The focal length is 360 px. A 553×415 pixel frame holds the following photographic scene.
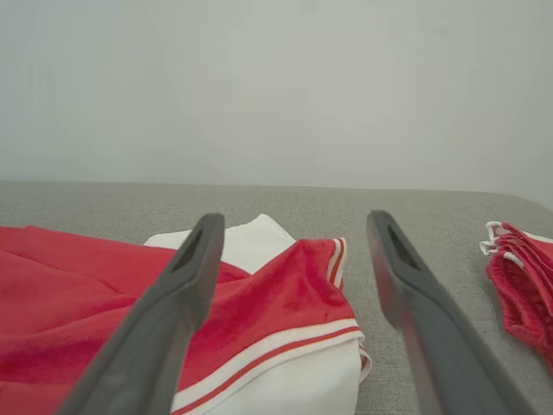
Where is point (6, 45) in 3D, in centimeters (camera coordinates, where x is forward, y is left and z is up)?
(62.6, 45.2, 27.1)

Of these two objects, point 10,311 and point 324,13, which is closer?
point 10,311

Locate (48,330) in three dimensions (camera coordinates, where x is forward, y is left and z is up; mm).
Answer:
(219, 134, -73)

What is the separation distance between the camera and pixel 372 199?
0.448m

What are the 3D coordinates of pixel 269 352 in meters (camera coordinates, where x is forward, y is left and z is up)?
(0.198, 0.004, -0.080)

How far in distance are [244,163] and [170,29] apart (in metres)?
0.246

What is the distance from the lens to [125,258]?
0.280 meters

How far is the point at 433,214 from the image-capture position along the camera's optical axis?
0.408 metres

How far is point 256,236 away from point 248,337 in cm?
15.2

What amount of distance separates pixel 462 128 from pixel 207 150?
459mm

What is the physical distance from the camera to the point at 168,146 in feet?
2.208

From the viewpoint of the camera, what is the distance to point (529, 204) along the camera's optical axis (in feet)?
1.557

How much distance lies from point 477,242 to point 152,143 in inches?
22.07

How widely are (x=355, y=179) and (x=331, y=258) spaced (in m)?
0.452

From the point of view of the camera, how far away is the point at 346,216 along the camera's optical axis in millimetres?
402

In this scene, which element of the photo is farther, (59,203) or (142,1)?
(142,1)

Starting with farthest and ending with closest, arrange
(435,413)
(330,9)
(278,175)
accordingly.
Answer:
(278,175) > (330,9) > (435,413)

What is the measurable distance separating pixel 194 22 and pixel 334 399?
584 millimetres

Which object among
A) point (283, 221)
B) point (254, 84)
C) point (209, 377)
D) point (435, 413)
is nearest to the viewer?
point (435, 413)

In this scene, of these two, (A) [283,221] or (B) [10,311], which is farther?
(A) [283,221]

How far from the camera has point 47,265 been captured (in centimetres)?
28.3

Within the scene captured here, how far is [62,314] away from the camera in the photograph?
0.234 meters

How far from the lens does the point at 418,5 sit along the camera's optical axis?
0.537 metres
